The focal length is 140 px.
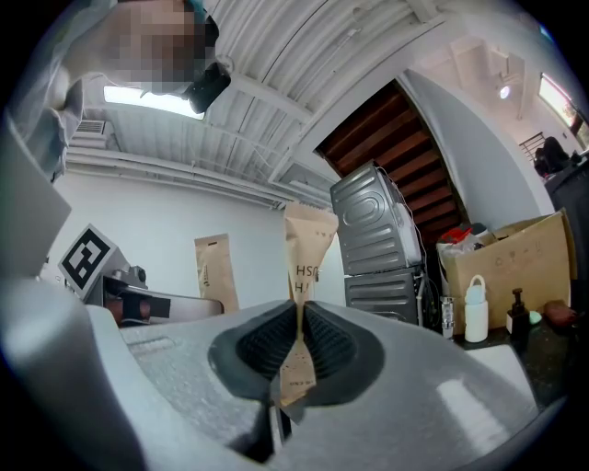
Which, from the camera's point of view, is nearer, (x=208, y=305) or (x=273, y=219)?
(x=208, y=305)

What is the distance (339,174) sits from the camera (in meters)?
1.849

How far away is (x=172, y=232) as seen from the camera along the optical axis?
5.052ft

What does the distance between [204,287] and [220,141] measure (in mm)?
2165

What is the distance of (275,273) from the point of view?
232.4 cm

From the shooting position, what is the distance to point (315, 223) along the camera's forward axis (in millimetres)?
107

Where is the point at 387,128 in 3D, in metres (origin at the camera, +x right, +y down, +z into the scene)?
(1.066, -1.209, 1.247)

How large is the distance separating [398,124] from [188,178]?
273.8 cm

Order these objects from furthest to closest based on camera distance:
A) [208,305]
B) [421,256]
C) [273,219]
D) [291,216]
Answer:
[273,219], [421,256], [208,305], [291,216]

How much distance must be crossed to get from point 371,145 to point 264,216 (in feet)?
6.708

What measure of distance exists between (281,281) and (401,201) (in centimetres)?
210.2

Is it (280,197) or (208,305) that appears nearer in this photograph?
(208,305)

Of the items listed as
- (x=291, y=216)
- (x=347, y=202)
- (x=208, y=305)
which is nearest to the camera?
(x=291, y=216)

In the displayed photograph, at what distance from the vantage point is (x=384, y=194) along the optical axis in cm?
88.1

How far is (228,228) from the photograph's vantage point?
208.1 cm

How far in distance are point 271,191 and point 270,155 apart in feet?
1.924

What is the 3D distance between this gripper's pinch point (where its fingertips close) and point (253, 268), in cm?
222.0

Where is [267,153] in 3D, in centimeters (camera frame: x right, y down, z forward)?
(-45.4, -115.6, 189.3)

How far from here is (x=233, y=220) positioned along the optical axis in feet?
7.115

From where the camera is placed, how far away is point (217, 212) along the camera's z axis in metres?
2.036

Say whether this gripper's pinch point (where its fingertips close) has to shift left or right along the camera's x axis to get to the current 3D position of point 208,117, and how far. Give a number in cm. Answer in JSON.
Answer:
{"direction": "left", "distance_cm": 91.5}

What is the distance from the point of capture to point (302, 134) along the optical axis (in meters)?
1.425

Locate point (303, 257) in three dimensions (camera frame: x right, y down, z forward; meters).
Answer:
(0.004, 0.020, 0.102)

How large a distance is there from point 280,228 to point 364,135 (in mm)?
2063

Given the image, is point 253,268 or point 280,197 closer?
point 253,268

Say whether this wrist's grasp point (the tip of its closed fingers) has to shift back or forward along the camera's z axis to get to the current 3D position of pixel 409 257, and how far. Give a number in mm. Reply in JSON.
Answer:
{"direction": "forward", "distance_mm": 614}

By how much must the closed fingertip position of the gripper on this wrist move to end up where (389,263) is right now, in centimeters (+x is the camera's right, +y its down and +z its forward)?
(59.7, 16.0, 67.7)
